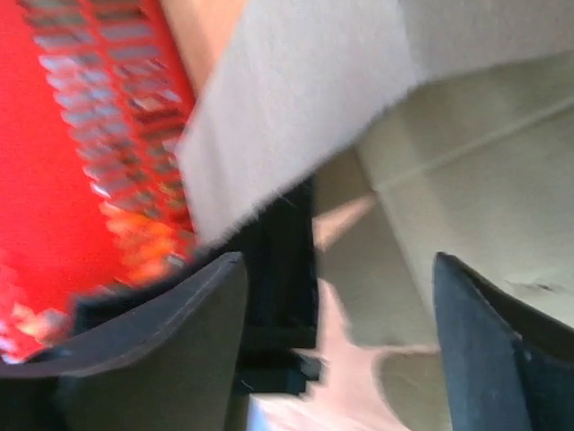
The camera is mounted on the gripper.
### how far sideways is the red basket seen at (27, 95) from the tool tip
[millimeters]
Left by 231 mm.

### Along the approach direction, how far must the gripper still advance to reach the red basket? [millimeters]
About 218 mm.

